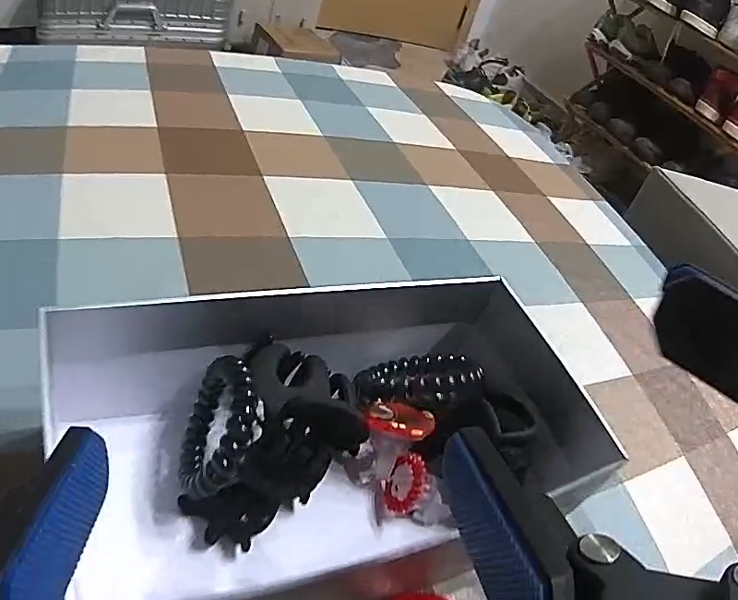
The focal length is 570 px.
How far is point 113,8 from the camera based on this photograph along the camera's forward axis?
110.4cm

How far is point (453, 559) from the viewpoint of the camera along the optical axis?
0.548ft

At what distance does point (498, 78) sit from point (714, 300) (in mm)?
2058

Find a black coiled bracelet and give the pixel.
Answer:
(215, 435)

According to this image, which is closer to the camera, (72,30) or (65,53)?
(65,53)

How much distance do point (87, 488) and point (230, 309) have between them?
0.317 feet

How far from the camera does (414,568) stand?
0.15 metres

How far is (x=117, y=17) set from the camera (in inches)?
44.17

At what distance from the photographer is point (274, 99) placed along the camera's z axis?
1.476ft

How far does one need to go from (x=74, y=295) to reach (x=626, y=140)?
160.5 cm

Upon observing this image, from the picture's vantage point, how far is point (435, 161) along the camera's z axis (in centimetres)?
45.4

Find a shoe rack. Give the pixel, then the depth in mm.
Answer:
(708, 52), 1277 mm

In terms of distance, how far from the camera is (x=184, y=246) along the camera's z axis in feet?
0.93

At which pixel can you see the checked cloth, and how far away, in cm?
(17, 181), 27.9 cm

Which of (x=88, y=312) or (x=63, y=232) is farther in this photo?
(x=63, y=232)

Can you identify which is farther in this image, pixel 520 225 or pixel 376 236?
pixel 520 225

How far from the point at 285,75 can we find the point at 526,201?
0.25 m

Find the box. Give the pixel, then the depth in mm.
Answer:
(127, 329), 168 mm

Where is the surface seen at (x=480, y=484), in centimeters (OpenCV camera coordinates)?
(2.0, 3.2, 9.5)

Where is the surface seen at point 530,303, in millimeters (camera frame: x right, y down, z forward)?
(103, 2, 350)

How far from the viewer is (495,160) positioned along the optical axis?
1.634 ft
